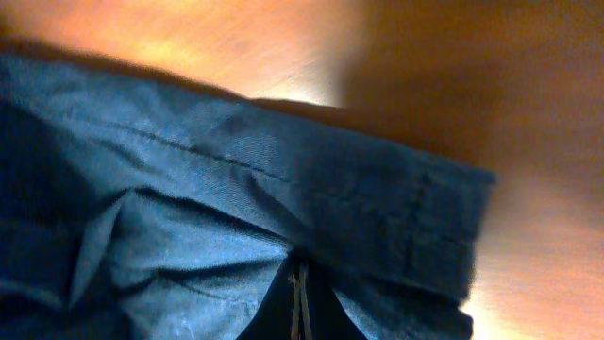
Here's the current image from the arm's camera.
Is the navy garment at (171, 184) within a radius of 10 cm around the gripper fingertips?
Yes
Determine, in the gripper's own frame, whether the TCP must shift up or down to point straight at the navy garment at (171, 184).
Up
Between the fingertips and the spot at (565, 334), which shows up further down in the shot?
The spot at (565, 334)
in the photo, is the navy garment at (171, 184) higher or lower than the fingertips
Higher
